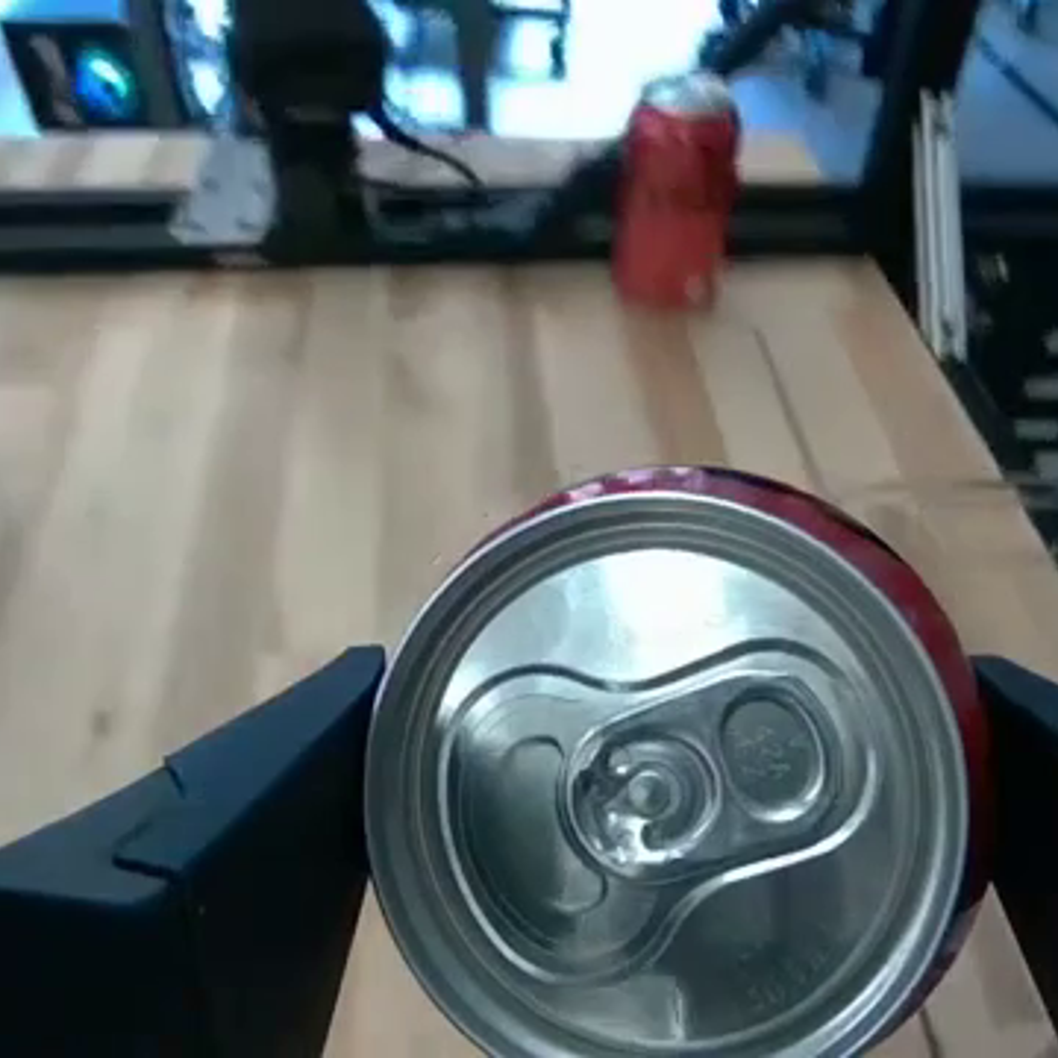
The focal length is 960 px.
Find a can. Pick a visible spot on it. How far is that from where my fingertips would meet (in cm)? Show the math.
Where the fingertips would meet: pixel (680, 705), depth ≈ 11.0 cm
Can: pixel (677, 739), depth ≈ 8.5 cm
Forward = object depth − fingertip depth = 8.5 − 11.0 = -2.5 cm
Right of the fingertips ≈ -0.2 cm
Down from the fingertips ≈ -0.1 cm
Total distance = √(forward² + right² + down²) = √((-2.5)² + (-0.2)² + (-0.1)²) = 2.5 cm
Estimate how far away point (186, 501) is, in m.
0.451
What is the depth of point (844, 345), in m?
0.567
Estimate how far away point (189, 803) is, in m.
0.069
